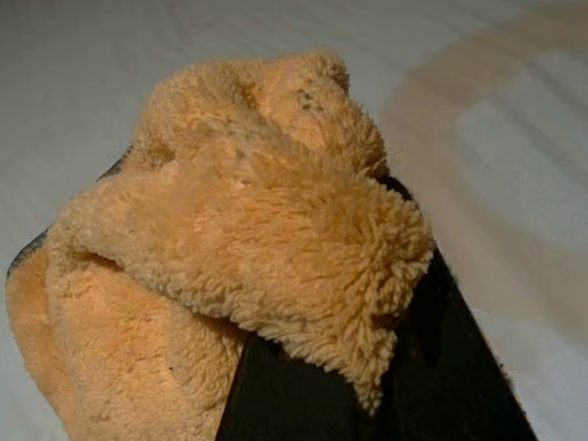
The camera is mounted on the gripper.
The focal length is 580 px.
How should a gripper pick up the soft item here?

Pinch a raised fold firmly and lift slowly, since it is soft and will change shape.

Find the depth of the orange-yellow fluffy cloth at pixel [221, 238]. In inches, please. Answer in a sentence.

It's 3.4 inches away.

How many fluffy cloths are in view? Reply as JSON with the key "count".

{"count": 1}

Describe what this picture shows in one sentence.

A bunched-up, fluffy orange-yellow cloth rests against something black, with a pale surface behind them.

camera to the spot at pixel [443, 413] distance pls
In inches, please. Answer in a sentence.

Its depth is about 3.0 inches.

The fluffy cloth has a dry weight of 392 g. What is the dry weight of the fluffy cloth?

392 g

Say which is more distant from the camera: the spot at pixel [338, 277] or the spot at pixel [107, 318]. Answer in a sentence.

The spot at pixel [107, 318], it's more distant.

How far off is the spot at pixel [411, 264] from the orange-yellow fluffy cloth at pixel [221, 238]? In inches, please. Answer in a sentence.

I'd say 1.1 inches.

